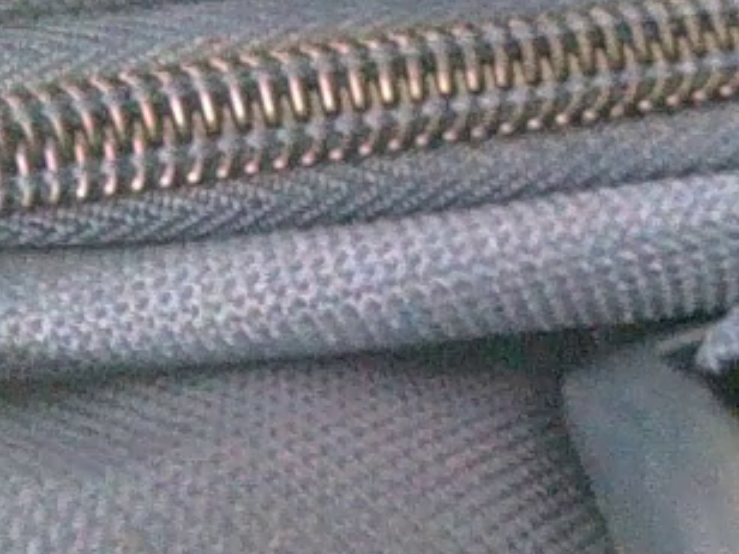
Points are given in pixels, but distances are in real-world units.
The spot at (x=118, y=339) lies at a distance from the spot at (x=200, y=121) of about 2.0 centimeters.
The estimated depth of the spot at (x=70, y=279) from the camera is 8.3 centimeters.
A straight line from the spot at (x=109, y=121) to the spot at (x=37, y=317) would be 1.8 centimeters long.
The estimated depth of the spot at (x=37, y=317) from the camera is 8.1 centimeters.
